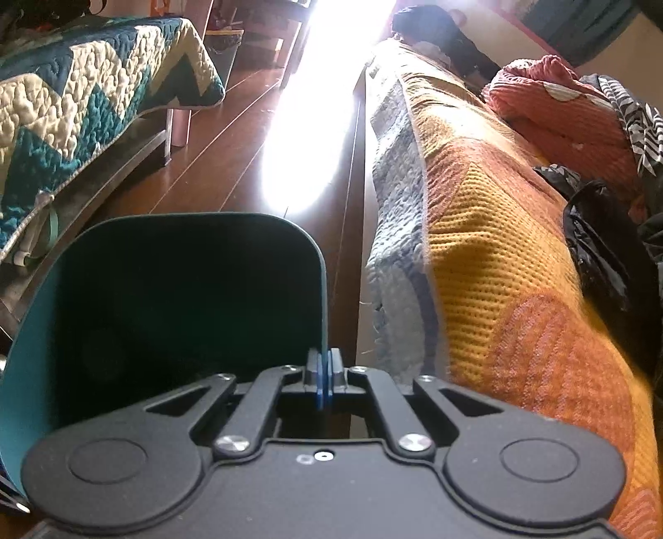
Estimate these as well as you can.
The spot at pixel <348, 99> and the tilted green bin located at <174, 290> are 146.6 cm apart.
A string stretched from the spot at pixel <261, 44> to the wood floor aisle located at <249, 125> would measure 87.4 cm.
The segment joining the spot at pixel <237, 100> and the spot at pixel <247, 411> has a length of 120.3 cm.
As far as I can tell, the wood floor aisle located at <249, 125> is 89.6 cm from the camera.
The z-distance from the camera to the tilted green bin located at <174, 290> is 20.5 cm.
Weighing the spot at pixel <247, 411> against the spot at pixel <577, 307> for camera distance, the nearer is the spot at pixel <247, 411>.
As far as I can tell, the spot at pixel <261, 44> is 129.1 cm from the camera.
The camera is separated from the spot at pixel <374, 77> by 84.5 cm.
